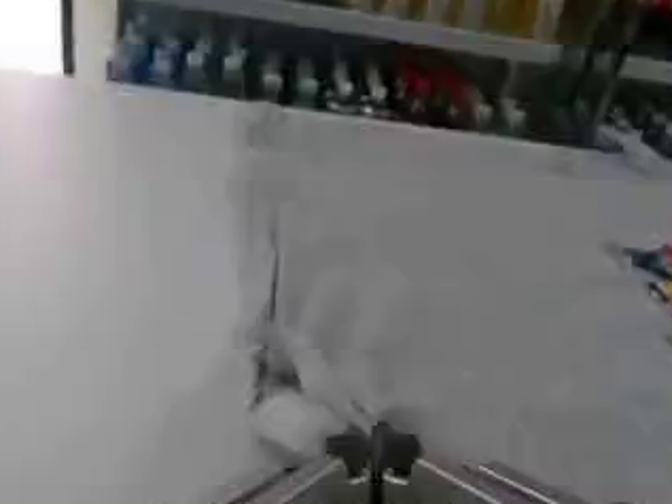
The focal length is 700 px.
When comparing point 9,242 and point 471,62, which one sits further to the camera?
point 471,62

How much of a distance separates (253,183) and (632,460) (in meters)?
0.305

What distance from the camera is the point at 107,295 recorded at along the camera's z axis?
1.192 ft

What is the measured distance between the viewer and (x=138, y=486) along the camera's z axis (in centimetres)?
26.4

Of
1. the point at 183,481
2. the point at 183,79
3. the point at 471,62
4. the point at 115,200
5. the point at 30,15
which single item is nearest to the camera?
the point at 183,481

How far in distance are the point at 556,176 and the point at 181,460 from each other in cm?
43.8

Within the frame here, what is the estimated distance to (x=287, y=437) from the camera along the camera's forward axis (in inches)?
11.26

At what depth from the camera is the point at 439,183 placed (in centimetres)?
55.6

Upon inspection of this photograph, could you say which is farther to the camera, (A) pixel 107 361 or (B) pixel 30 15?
(B) pixel 30 15

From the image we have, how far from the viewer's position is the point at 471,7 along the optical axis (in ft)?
4.382

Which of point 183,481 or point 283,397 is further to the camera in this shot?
point 283,397

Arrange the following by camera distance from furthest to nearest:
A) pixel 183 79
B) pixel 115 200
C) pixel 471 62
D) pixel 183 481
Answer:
1. pixel 471 62
2. pixel 183 79
3. pixel 115 200
4. pixel 183 481

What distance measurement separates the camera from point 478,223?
1.656ft

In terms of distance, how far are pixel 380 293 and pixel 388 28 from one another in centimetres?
101.9

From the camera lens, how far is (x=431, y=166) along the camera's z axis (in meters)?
0.581

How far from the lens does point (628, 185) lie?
61.8cm

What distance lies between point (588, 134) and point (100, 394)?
122.6 centimetres

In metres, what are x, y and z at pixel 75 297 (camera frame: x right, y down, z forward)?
(-0.134, 0.024, 0.357)

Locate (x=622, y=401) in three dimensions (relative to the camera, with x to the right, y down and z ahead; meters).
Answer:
(0.146, 0.076, 0.354)

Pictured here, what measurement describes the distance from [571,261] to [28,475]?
0.362 m

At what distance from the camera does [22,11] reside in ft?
6.098

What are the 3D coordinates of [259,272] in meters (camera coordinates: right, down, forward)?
(-0.044, 0.012, 0.404)

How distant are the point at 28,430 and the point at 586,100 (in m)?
1.273
